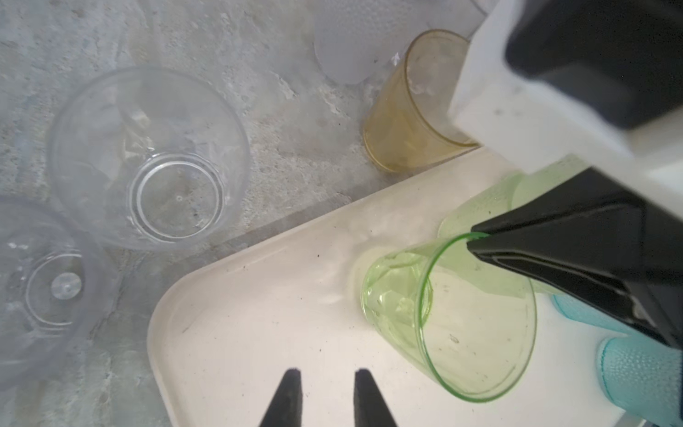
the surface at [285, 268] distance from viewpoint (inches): 8.2
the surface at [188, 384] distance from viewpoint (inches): 6.9
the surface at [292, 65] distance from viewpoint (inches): 9.6
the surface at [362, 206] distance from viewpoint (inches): 9.3
